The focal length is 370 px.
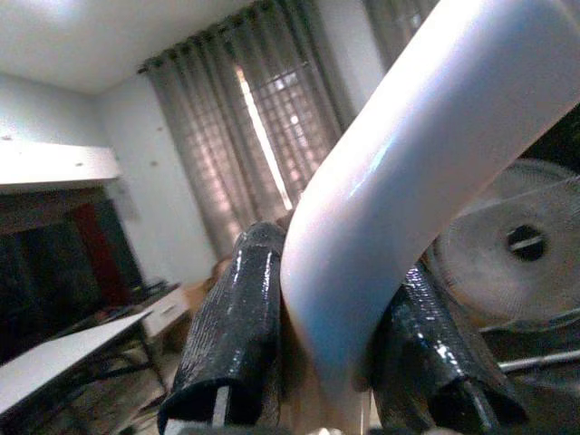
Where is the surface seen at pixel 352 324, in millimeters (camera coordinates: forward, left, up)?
(62, -11, -19)

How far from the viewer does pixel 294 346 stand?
64 mm

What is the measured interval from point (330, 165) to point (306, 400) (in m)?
0.04

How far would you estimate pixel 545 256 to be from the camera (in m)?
0.86

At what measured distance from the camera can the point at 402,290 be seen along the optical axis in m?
0.06

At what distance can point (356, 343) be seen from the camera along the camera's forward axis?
6.3 cm

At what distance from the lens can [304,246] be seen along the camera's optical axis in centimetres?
6.3

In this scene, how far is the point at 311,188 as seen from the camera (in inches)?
2.58

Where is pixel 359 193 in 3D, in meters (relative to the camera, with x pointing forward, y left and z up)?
(0.058, -0.011, 0.003)

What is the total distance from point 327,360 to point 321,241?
0.02m

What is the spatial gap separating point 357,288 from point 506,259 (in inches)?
38.37

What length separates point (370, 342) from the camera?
0.06 meters

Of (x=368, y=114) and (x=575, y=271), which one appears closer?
(x=368, y=114)

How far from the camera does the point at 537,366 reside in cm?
89.8

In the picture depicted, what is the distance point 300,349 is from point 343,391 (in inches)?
0.47

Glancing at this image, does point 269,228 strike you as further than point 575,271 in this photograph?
No

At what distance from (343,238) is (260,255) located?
0.02m

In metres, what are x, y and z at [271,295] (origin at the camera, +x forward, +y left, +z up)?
(0.062, 0.003, -0.014)

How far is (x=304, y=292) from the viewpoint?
0.203ft
